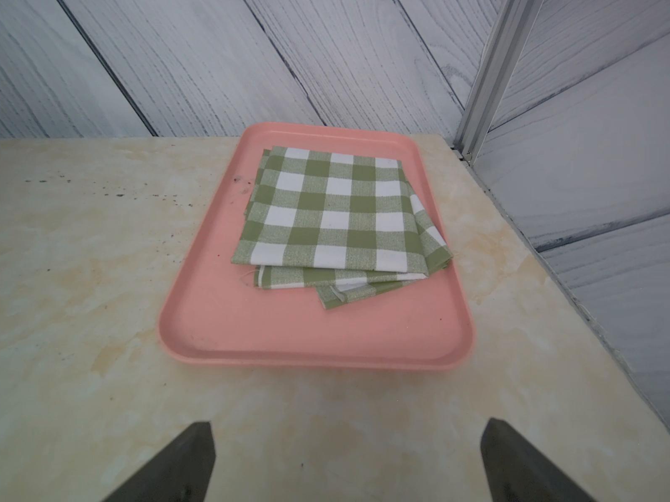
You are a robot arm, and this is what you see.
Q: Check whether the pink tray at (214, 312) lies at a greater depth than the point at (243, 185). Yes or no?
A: No
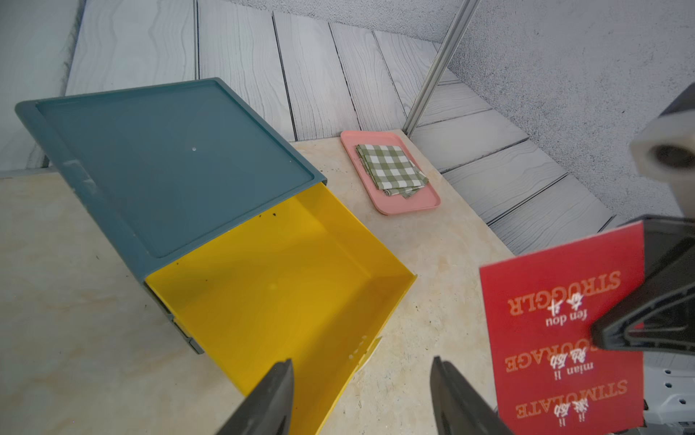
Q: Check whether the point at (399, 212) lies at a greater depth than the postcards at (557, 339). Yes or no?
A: Yes
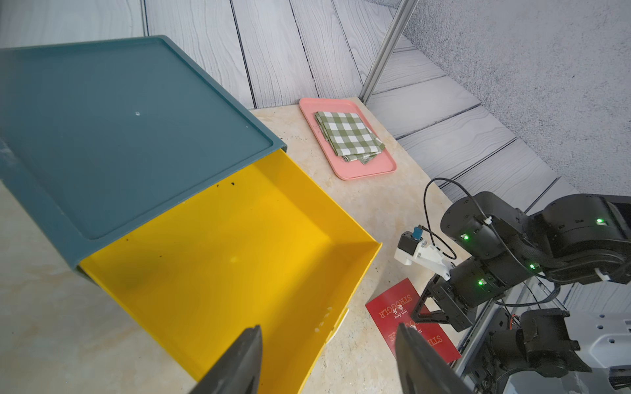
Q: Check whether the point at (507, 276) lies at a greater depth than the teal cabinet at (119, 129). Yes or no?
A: Yes
